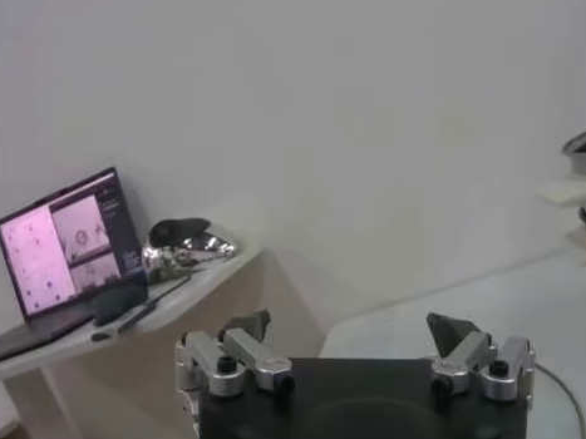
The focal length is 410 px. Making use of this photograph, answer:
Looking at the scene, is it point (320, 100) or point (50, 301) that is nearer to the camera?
point (320, 100)

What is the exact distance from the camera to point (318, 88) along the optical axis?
2.469 ft

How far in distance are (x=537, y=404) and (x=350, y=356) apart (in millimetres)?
317

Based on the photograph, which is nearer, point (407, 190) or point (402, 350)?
point (402, 350)

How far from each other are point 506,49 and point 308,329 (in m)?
0.637

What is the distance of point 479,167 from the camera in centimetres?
69.2

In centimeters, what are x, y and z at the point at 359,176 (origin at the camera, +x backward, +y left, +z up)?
(-76.1, -12.5, 8.0)

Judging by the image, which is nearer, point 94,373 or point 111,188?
point 111,188

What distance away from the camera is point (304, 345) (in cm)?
87.0

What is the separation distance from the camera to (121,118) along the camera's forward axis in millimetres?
895

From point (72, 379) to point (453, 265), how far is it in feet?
3.136

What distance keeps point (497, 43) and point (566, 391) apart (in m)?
0.533

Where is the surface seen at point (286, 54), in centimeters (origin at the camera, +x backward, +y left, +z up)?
(-75.7, 1.0, 30.1)

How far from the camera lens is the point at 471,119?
26.78 inches

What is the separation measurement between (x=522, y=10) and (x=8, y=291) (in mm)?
1279

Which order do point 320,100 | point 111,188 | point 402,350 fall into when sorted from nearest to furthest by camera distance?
1. point 402,350
2. point 320,100
3. point 111,188

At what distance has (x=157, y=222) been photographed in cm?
92.1

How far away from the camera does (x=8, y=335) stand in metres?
0.910

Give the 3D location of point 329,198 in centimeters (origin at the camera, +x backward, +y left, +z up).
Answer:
(-78.9, -7.1, 4.0)

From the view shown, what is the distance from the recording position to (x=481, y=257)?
722mm

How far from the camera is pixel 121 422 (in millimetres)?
1058

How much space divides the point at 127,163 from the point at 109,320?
40.8 cm

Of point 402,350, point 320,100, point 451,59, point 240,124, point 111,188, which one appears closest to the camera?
point 402,350
